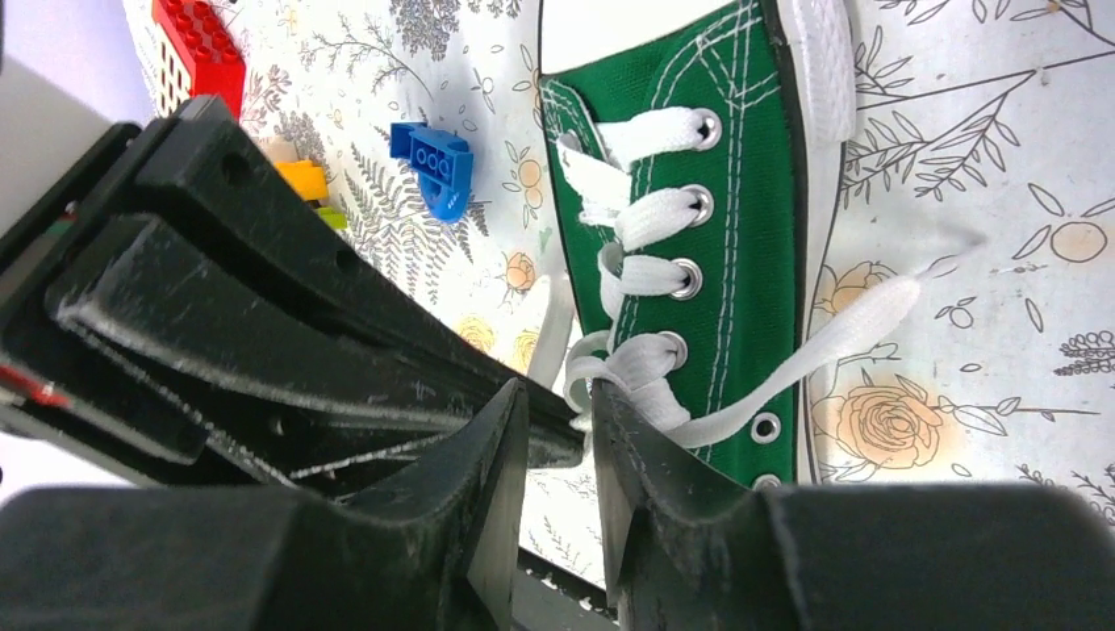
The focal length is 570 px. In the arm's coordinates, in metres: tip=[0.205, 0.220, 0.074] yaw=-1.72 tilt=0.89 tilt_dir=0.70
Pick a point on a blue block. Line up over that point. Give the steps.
Blue block: pixel (435, 151)
Spot straight below the gripper: (576, 383)
Gap right in the image ≈ -0.118 m
Gap up in the image ≈ 0.056 m
Image right, in the arm's axes = (cos(yaw), sin(yaw)) = (cos(-1.72), sin(-1.72)) = (-0.149, -0.989)
Image up, in the arm's axes = (-sin(yaw), cos(yaw)) = (0.989, -0.149)
Move = gap right × image right + gap up × image up = -0.118 × (-0.149, -0.989) + 0.056 × (0.989, -0.149) = (0.073, 0.108) m
New position = tip + move = (0.205, 0.220) + (0.073, 0.108) = (0.278, 0.328) m
Length of the move = √(0.073² + 0.108²) = 0.130 m
Lined up before the move (within 0.02 m)? 0.130 ≥ 0.02, so no
